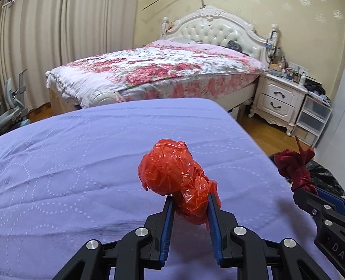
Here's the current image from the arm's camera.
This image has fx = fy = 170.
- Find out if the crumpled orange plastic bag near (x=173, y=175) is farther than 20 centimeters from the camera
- no
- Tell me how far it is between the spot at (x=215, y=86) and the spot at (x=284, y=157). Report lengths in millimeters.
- Roughly 901 millimeters.
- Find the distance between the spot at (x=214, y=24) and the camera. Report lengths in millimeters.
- Roughly 1831 millimeters.
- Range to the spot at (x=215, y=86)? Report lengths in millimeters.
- 954 millimeters, roughly.
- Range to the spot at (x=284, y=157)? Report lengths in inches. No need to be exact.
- It's about 5 inches away.
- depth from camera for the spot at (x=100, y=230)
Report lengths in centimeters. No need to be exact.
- About 14 centimeters.
